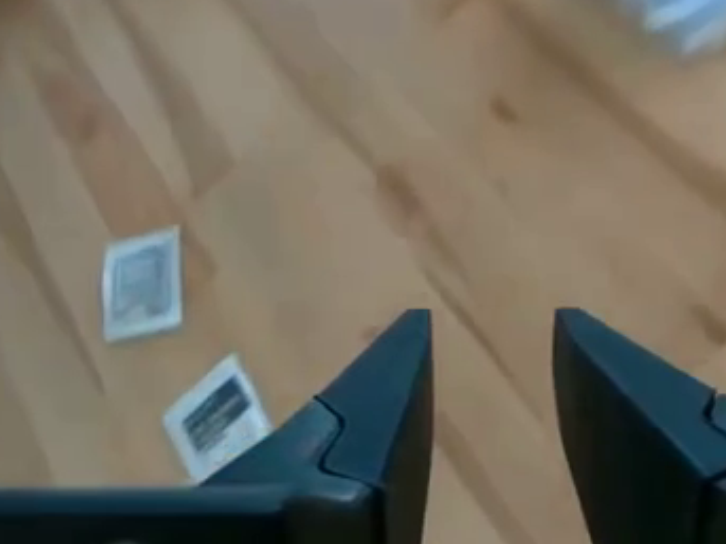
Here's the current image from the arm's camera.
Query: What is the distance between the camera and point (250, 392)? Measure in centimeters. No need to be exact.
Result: 36 centimeters
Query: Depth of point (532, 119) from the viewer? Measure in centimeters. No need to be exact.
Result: 34 centimeters
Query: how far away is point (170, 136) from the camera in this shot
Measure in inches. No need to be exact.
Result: 17 inches
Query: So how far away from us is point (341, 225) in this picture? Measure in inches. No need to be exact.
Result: 14 inches
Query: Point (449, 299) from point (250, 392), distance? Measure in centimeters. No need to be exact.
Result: 11 centimeters
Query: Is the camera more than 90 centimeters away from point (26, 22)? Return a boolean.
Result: false
